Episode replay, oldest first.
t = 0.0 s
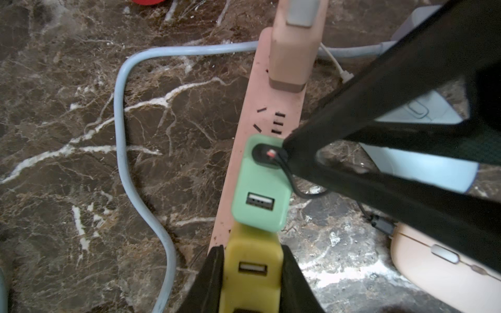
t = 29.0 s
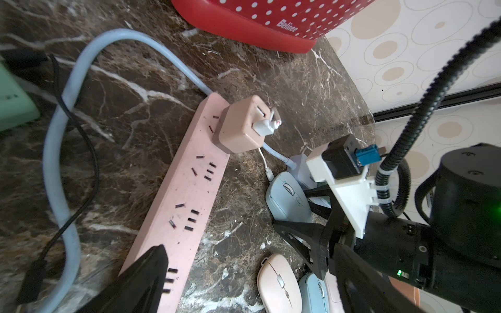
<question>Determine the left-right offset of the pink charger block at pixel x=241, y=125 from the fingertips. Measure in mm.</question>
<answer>Left: 5 mm.</answer>
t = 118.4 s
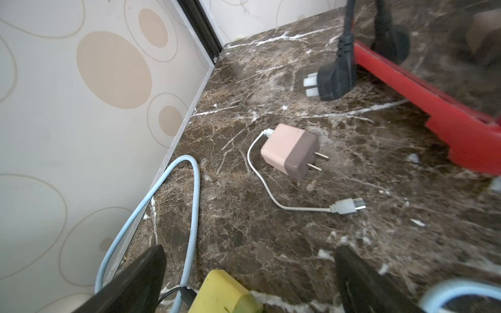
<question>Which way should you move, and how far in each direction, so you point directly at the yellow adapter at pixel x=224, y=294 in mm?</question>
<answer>Left: 17 mm, then down: 55 mm.</answer>
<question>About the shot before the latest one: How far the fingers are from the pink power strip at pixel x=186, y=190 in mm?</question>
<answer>77 mm.</answer>
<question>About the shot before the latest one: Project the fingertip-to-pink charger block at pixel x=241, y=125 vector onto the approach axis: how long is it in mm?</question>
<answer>77 mm.</answer>
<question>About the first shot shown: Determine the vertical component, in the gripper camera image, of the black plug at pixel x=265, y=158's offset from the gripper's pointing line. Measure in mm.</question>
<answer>Up: 52 mm.</answer>
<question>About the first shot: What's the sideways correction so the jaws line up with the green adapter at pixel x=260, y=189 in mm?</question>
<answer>Right: 6 mm.</answer>
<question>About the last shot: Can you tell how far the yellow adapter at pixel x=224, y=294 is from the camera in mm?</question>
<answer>129 mm.</answer>
